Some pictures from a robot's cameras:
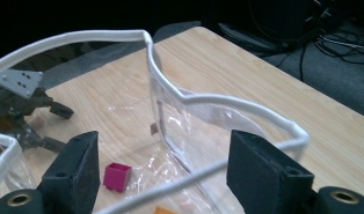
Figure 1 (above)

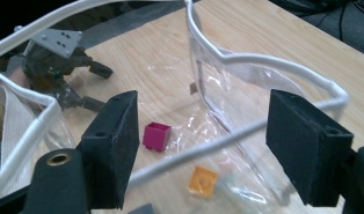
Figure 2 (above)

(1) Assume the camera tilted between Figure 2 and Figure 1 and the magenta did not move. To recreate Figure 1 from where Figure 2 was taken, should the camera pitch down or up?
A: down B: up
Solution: B
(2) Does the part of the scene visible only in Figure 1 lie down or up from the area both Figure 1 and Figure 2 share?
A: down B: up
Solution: B
